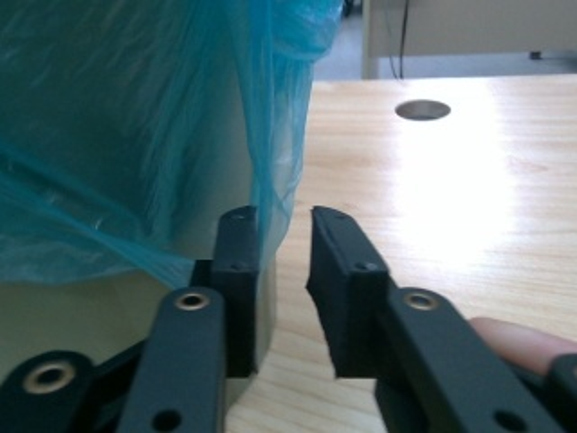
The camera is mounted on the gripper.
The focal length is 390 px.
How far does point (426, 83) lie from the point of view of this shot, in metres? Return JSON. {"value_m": 0.440}
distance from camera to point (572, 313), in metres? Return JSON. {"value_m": 0.199}
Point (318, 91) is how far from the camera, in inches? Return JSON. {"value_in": 18.1}
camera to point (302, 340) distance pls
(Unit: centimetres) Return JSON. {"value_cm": 19.9}
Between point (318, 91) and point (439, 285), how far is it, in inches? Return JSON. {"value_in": 12.0}
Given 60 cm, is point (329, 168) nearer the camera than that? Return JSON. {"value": true}
